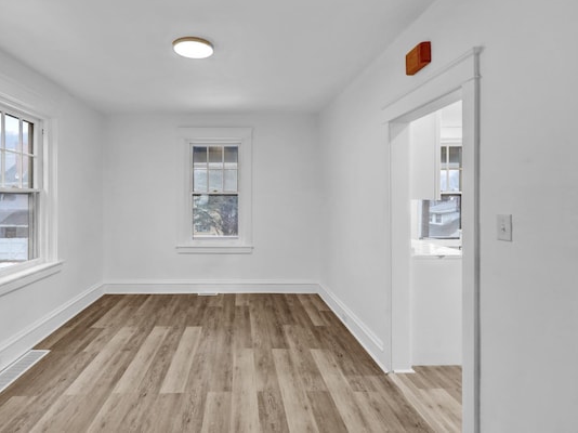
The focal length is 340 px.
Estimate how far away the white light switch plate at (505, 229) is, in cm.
154.3
